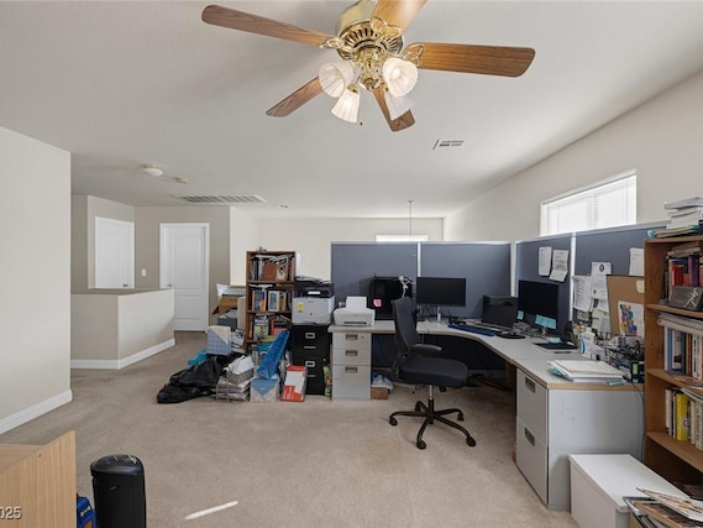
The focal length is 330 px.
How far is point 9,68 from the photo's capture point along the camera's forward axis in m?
1.81

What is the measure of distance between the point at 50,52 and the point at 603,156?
371 centimetres

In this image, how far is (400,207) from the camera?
6.26 m

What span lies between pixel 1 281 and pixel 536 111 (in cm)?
430

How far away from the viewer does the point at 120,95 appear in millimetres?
2112

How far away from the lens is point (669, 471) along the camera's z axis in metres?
1.73

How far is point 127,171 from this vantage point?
12.4 ft

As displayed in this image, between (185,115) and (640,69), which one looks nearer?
(640,69)

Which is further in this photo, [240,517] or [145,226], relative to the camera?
[145,226]

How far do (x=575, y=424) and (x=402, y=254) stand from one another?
239 cm

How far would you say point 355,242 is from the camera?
12.9 ft

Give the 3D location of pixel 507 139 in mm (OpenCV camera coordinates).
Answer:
(1360, -1092, 2873)

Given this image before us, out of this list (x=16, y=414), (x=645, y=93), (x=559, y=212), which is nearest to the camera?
(x=645, y=93)

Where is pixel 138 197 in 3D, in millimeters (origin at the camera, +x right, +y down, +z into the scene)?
(-3448, -1081, 5237)

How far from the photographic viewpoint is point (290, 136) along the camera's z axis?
9.31 ft

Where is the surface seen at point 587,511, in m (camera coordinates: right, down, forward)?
(1.17, 1.23, 1.64)

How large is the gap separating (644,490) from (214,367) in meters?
3.38

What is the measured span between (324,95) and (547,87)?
4.59 ft

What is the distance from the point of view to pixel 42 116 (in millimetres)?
2386

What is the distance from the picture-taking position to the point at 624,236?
220cm

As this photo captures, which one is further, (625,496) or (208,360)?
(208,360)

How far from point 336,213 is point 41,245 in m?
4.90

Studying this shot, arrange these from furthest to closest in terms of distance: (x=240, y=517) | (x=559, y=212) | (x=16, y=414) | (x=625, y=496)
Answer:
1. (x=559, y=212)
2. (x=16, y=414)
3. (x=240, y=517)
4. (x=625, y=496)
